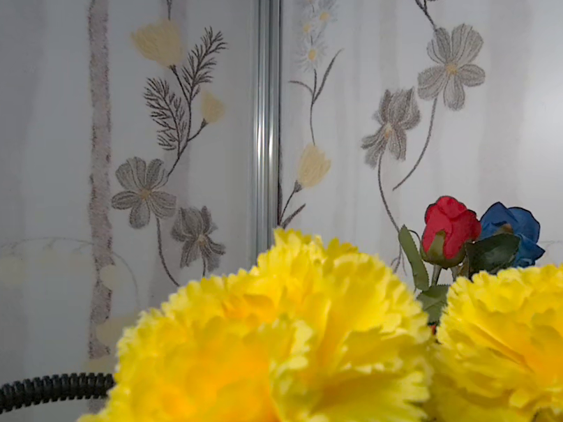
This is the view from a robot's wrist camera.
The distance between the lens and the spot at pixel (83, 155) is 71.0 cm.
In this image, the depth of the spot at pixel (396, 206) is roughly 68.0 cm.
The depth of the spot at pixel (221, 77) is 85.1 cm.
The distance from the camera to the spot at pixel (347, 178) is 75.5 cm.
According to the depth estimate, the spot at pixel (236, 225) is 84.7 cm from the camera.
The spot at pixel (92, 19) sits 73.4 cm from the camera.
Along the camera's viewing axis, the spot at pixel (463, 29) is 61.9 cm out.
